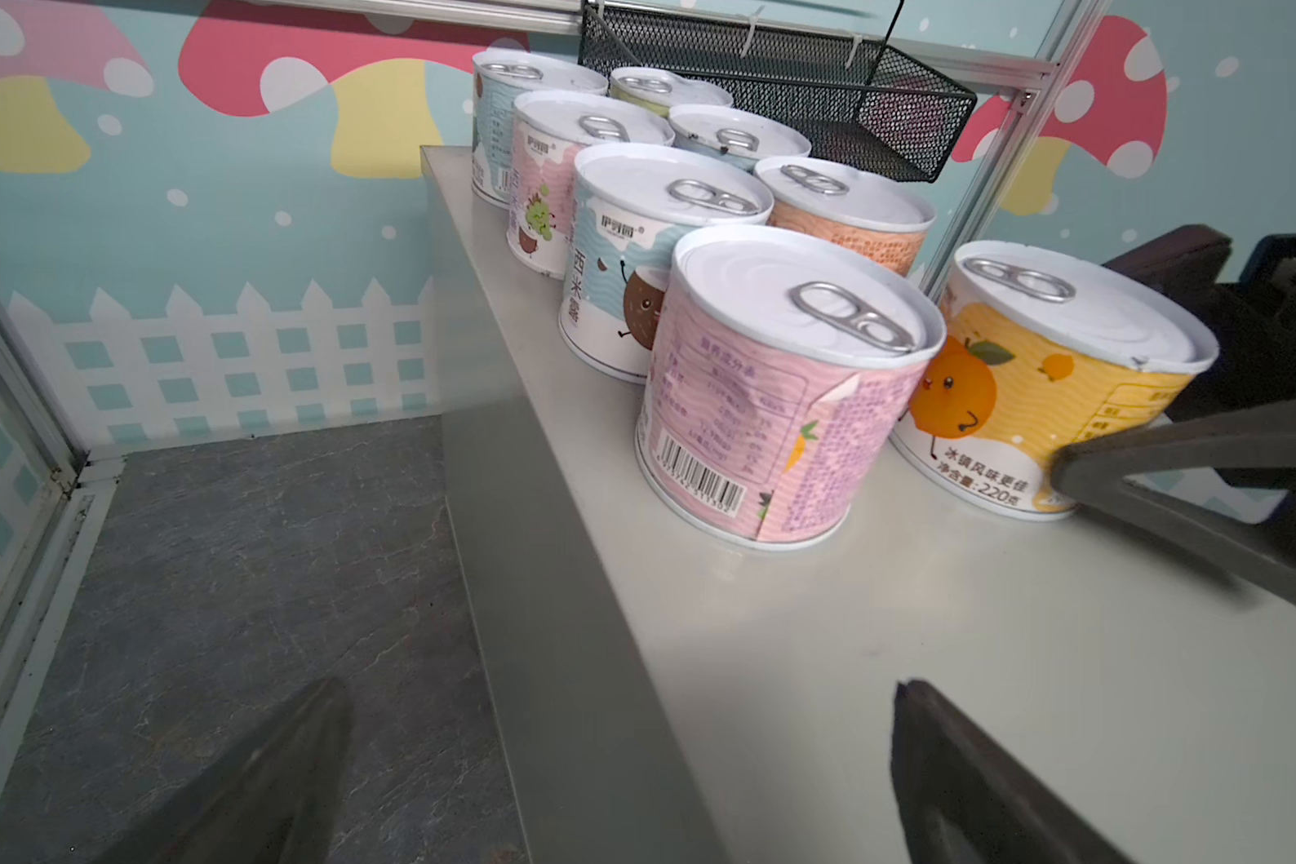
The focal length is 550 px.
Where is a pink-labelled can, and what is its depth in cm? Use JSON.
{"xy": [801, 338], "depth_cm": 13.0}
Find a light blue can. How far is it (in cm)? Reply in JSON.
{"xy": [648, 191], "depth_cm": 19.2}
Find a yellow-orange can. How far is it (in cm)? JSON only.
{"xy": [1067, 358], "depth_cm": 15.5}
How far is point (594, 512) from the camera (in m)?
0.161
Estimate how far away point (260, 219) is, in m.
0.537
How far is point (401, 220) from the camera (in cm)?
58.5
